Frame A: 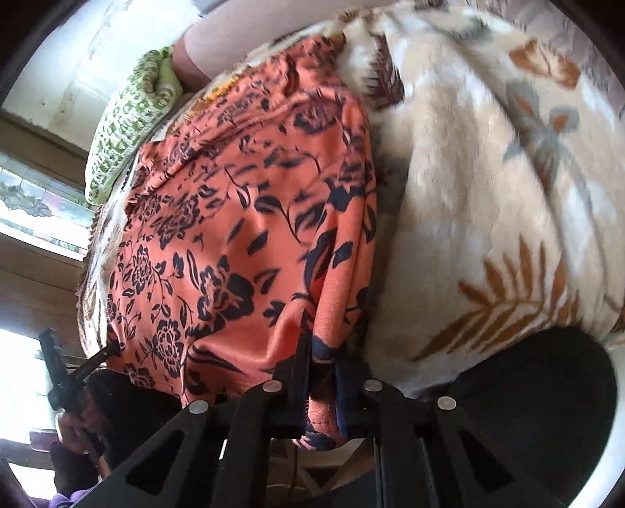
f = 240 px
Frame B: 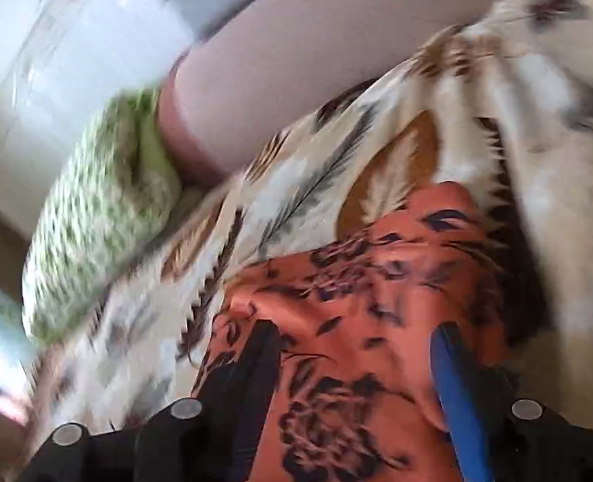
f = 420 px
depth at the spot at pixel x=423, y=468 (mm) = 153
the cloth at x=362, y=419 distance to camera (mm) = 193
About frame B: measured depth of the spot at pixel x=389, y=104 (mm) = 459
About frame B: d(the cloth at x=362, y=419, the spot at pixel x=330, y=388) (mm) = 32
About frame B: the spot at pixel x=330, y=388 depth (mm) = 221
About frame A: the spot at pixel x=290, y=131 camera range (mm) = 212
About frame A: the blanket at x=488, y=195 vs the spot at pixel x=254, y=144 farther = spot at pixel x=254, y=144
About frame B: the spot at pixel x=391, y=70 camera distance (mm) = 544
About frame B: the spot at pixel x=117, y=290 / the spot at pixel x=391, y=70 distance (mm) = 597
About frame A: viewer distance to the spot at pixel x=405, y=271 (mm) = 135
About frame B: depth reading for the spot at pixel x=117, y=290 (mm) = 716
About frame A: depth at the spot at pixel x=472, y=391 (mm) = 120
